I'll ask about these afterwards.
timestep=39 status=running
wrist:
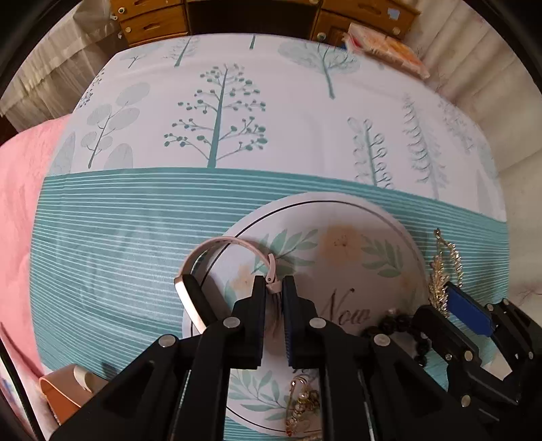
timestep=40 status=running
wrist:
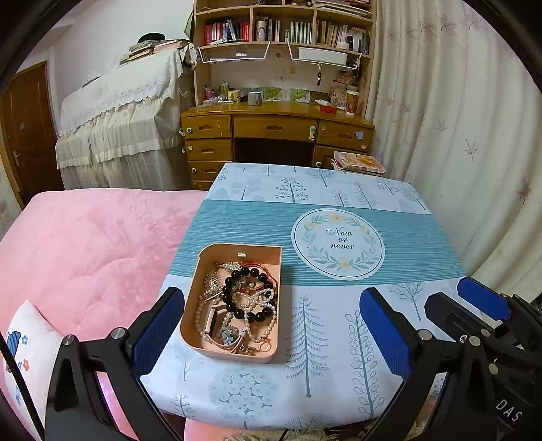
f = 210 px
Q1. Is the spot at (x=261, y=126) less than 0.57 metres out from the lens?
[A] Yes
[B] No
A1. [B] No

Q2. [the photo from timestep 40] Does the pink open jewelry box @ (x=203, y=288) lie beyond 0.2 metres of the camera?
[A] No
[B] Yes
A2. [B] Yes

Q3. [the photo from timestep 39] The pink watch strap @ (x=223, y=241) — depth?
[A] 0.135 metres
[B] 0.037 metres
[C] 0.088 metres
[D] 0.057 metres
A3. [A] 0.135 metres

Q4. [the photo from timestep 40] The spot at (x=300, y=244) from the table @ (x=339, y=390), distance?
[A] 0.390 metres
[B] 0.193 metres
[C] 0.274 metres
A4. [C] 0.274 metres

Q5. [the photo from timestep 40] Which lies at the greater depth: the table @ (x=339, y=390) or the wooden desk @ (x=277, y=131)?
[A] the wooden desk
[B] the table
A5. [A] the wooden desk

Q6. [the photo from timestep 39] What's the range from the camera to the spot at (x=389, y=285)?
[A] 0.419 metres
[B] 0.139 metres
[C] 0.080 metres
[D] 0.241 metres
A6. [B] 0.139 metres

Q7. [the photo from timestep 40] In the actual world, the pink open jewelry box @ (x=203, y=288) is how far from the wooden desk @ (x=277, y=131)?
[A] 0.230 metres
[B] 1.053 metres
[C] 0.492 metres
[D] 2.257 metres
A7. [B] 1.053 metres

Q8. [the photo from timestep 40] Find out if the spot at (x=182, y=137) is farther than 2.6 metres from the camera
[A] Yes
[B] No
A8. [B] No

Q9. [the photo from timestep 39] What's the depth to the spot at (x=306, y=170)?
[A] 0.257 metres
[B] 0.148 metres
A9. [B] 0.148 metres

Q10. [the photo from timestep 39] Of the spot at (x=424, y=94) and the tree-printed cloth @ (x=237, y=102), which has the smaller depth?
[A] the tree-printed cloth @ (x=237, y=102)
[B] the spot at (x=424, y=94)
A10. [A] the tree-printed cloth @ (x=237, y=102)

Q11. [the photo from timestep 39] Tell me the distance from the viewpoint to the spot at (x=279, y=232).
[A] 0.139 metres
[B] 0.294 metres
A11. [A] 0.139 metres

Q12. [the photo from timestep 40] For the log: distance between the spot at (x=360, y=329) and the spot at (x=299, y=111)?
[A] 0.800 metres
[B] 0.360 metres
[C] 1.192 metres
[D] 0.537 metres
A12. [C] 1.192 metres

